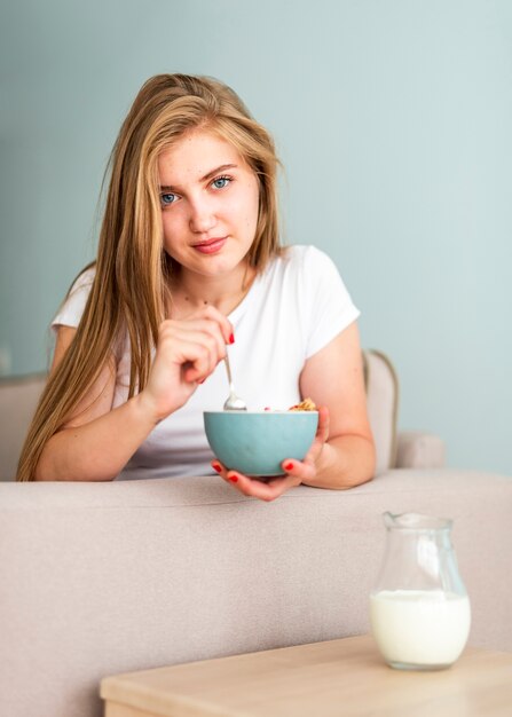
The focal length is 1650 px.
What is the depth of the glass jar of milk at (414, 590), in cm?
166.3
